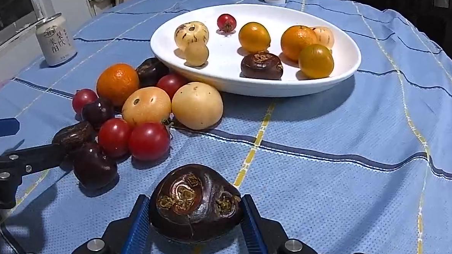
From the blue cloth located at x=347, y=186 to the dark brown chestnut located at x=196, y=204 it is 11 cm.
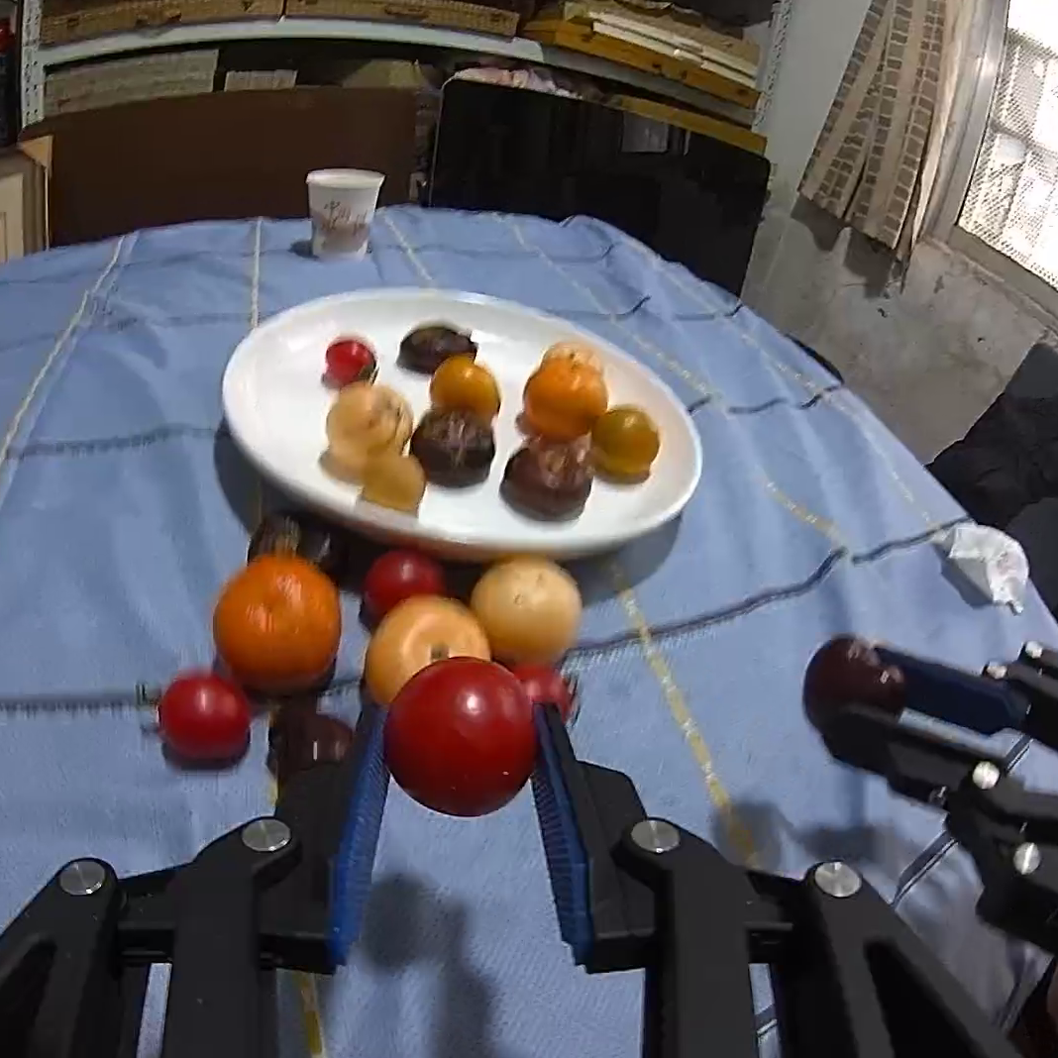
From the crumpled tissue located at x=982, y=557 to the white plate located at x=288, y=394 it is 46 cm.
